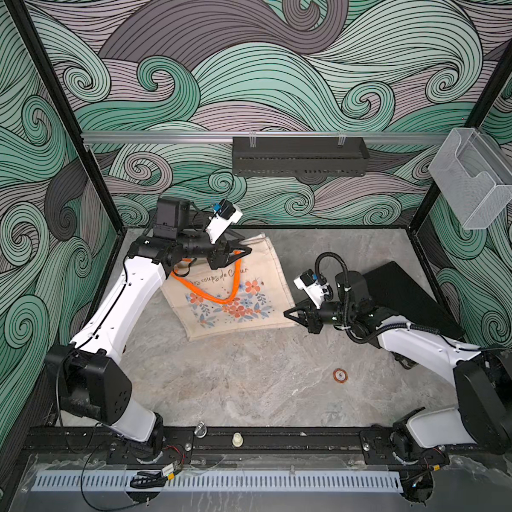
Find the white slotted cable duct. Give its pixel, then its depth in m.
(167, 481), 0.708 m
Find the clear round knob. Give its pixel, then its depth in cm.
(201, 431), 75.1 cm
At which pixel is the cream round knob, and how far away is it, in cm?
(238, 440), 72.6 cm
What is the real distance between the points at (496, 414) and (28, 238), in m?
1.000
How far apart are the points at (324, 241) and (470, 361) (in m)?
0.765
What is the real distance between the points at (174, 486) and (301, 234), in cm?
87.3
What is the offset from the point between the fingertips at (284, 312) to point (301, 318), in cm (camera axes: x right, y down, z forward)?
4.2, 1.2, -2.5
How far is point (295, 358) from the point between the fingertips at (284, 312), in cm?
16.7
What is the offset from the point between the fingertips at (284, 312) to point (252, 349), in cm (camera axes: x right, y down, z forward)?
-8.4, 12.7, 9.2
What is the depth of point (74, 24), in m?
0.754
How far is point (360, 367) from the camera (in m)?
0.879
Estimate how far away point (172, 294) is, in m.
0.851
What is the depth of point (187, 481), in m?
0.711
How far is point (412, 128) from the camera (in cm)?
97.0
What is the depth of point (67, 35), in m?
0.776
